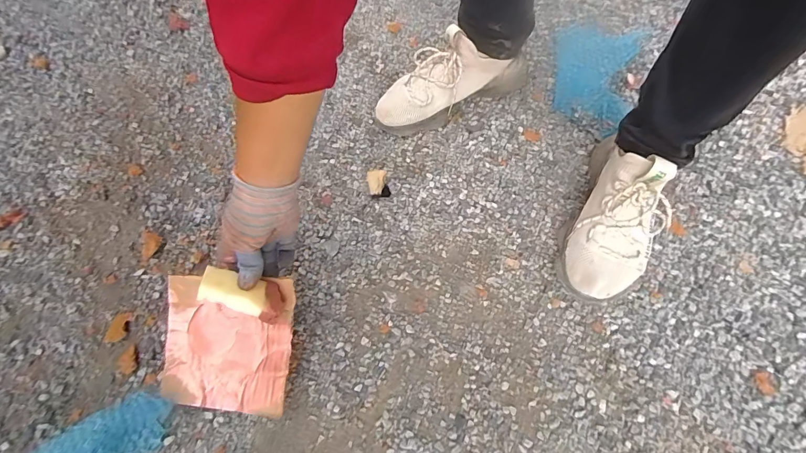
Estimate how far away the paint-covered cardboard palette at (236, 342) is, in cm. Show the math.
Edges: (228, 270), (228, 411)
Real span: about 16.5 cm
Span in the image = 411 - 270 = 141 px
Focal length: about 400 px
Distance from the camera = focal length * real span / span in the image = 400 * 16.5 / 141 = 46.8 cm
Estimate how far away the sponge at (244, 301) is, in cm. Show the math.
Edges: (201, 280), (284, 306)
Real span: about 9.6 cm
Span in the image = sqrt((284 - 201)^2 + (306 - 280)^2) = 87 px
Distance from the camera = focal length * real span / span in the image = 400 * 9.6 / 87 = 44.1 cm
